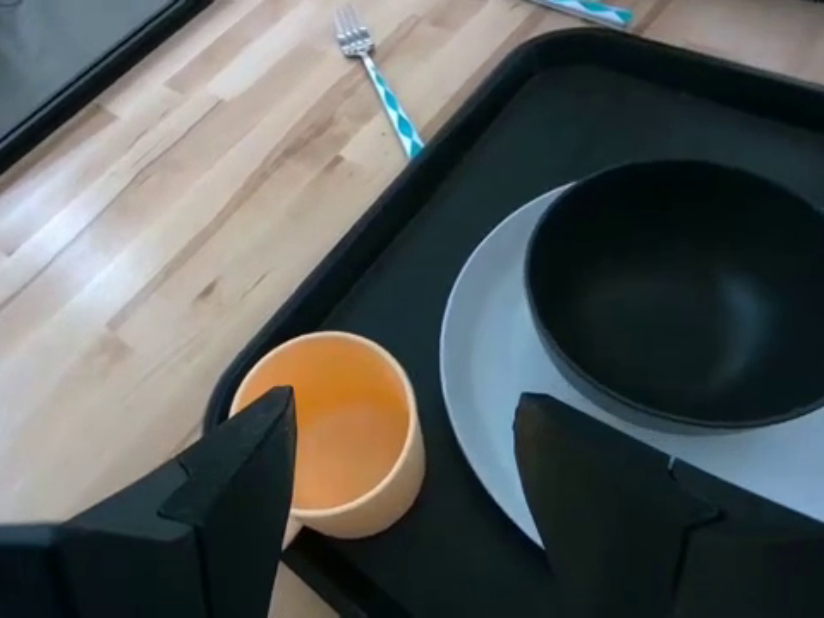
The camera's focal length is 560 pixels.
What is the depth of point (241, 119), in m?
0.517
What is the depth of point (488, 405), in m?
0.336
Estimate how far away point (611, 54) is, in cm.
45.8
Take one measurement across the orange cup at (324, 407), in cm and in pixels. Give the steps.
True size ≈ 11.3 cm
Edges: (294, 339), (379, 531)
Size in pixels = √((379 - 294)² + (531 - 339)²) = 210 px
